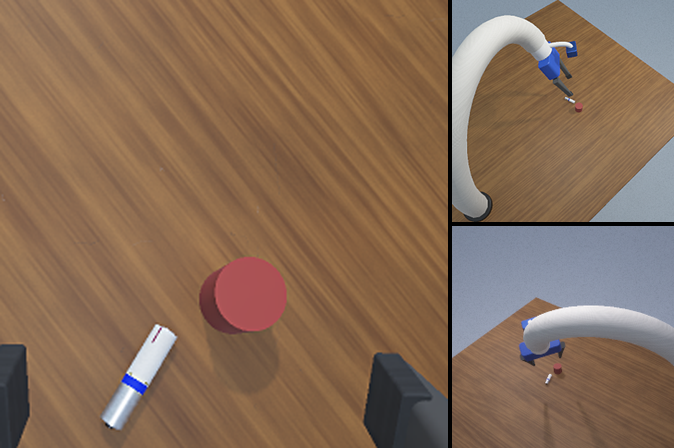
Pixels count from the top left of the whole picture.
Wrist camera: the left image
Is the battery at [137, 378] nearer than 4 inches to the camera or not? Return JSON. -> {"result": false}
Which sits further from the lens, the cylinder at [243, 297] or the spot at [267, 140]? Return JSON. -> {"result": "spot at [267, 140]"}
does the spot at [445, 69] sit closer to the lens than the spot at [190, 404] does
Return JSON. -> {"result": false}
